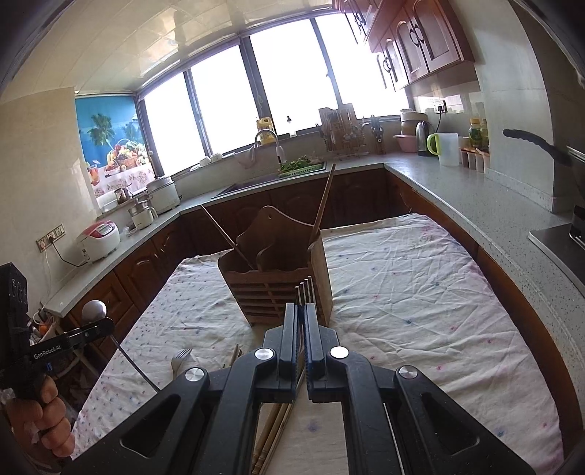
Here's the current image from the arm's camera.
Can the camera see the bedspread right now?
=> No
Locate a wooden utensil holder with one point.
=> (278, 281)
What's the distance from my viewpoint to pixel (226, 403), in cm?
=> 5.3 centimetres
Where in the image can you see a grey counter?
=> (456, 197)
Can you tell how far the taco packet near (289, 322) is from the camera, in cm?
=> Can't see any taco packet
